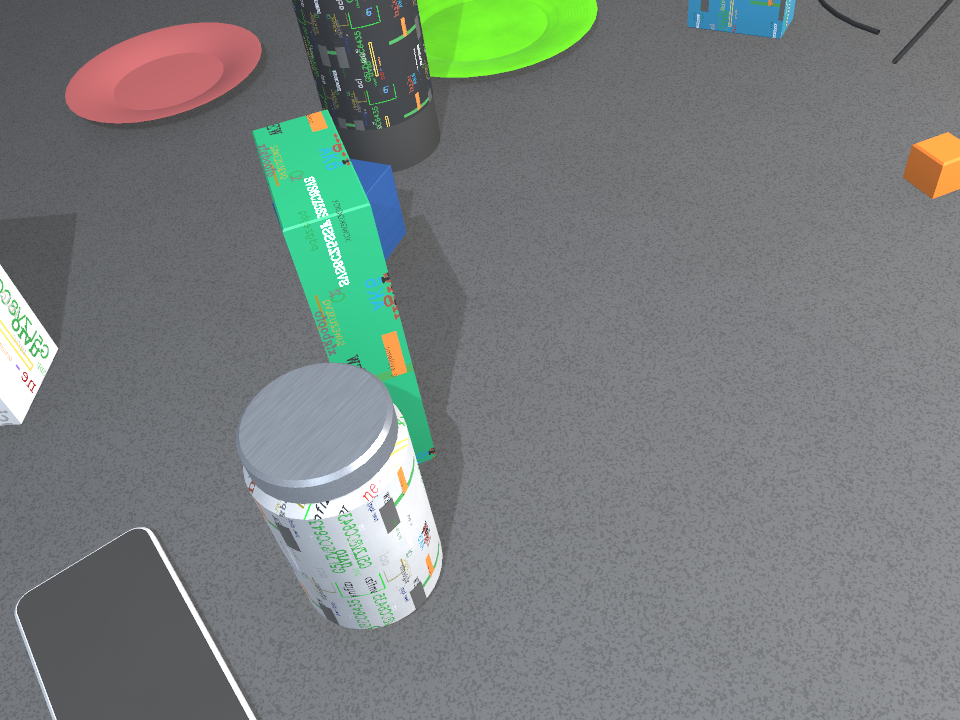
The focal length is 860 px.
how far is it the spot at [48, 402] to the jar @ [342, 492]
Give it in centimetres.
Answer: 30.8cm
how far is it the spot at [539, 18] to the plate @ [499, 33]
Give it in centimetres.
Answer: 4.4cm
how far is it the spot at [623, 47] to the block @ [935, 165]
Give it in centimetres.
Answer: 30.7cm
